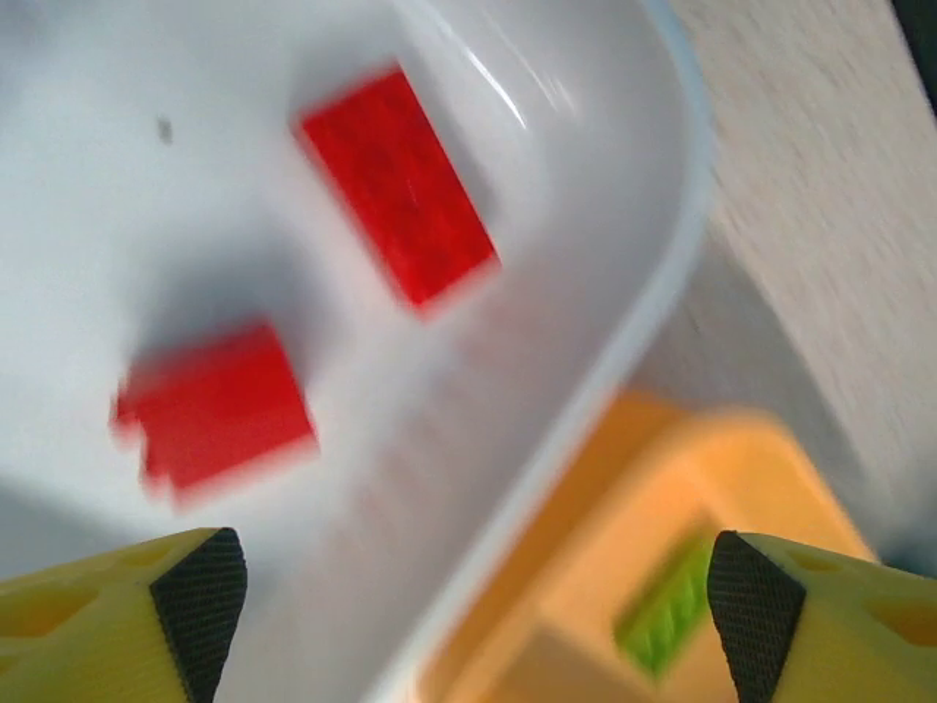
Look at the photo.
Question: How wide must the gripper open to fit around the small red lego at <378, 147>?
a: 0.016 m
b: 0.030 m
c: 0.106 m
d: 0.056 m
Answer: b

Question: What would a ruler say the small red lego at <378, 147> is, lengthwise?
a: 0.059 m
b: 0.021 m
c: 0.035 m
d: 0.100 m
Answer: a

Question: Could you estimate how far the small red lego at <378, 147> is from the camera?
a: 0.022 m
b: 0.081 m
c: 0.042 m
d: 0.154 m
Answer: d

